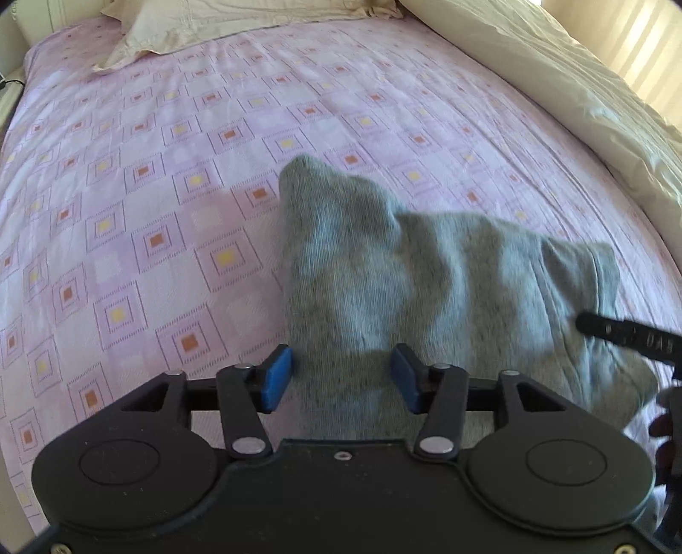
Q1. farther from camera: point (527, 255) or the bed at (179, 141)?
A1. Farther: the bed at (179, 141)

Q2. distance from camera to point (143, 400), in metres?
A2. Looks like 0.072m.

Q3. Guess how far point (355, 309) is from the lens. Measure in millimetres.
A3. 147mm or so.

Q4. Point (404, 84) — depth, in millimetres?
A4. The camera is 359mm from point (404, 84).

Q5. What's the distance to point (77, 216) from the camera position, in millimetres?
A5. I'd estimate 198mm.

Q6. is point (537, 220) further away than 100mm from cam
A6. yes

